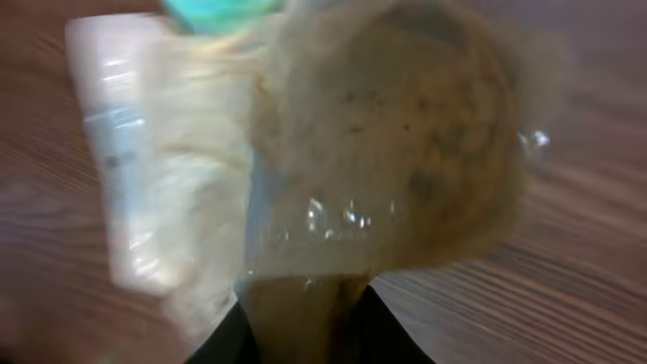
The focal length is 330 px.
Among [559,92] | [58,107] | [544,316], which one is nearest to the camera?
[559,92]

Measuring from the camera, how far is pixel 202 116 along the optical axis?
0.176 m

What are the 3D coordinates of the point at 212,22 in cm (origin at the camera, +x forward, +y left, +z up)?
(16.0, 5.3, 7.8)

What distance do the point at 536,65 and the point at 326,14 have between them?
0.087 meters

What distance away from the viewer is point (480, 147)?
0.136m

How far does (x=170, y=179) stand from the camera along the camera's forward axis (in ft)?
0.636

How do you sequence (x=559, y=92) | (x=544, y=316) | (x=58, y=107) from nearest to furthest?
(x=559, y=92)
(x=544, y=316)
(x=58, y=107)

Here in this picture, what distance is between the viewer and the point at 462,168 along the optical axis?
0.459 feet

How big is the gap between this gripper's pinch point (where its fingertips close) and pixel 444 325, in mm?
100

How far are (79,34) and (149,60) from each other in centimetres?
5.3

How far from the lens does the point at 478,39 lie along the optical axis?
0.127m

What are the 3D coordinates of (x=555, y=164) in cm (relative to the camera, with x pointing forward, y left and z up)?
(13.1, -9.5, 0.7)

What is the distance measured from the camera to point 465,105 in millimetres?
133

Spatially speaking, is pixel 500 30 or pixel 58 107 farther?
pixel 58 107

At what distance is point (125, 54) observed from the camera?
18.1 cm

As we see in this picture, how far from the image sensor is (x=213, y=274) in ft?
0.669

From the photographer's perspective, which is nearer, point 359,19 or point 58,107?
point 359,19

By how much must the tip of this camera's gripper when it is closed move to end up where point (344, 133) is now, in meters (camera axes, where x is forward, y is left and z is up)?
(0.057, -0.011, 0.056)

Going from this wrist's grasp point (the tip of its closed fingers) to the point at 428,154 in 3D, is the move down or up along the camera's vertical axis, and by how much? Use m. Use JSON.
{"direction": "up", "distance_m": 0.046}

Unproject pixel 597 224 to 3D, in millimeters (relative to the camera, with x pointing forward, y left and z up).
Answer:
(131, -112, -18)

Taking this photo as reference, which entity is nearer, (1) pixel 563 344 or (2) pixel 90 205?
(1) pixel 563 344

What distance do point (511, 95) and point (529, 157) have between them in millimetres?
26

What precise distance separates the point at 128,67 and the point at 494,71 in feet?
0.609

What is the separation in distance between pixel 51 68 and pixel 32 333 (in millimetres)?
240

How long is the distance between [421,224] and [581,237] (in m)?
0.064

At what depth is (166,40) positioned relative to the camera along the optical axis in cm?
17.0

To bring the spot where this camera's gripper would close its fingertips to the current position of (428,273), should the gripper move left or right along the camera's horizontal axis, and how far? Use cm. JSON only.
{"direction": "right", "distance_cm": 5.3}
